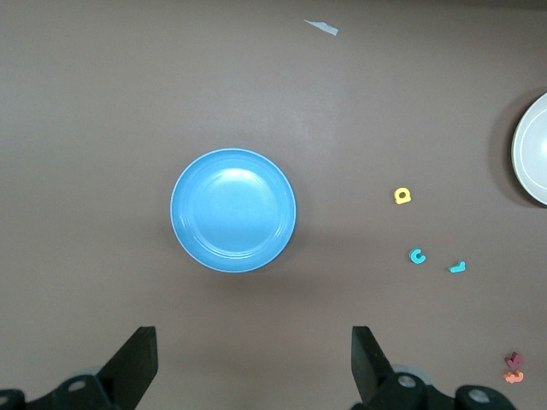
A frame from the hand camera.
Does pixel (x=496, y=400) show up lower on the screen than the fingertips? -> Yes
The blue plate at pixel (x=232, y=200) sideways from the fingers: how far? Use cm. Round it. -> 6 cm to the left
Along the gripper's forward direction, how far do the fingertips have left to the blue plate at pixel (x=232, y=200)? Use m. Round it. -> Approx. 0.38 m
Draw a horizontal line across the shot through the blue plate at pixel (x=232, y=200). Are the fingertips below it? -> Yes
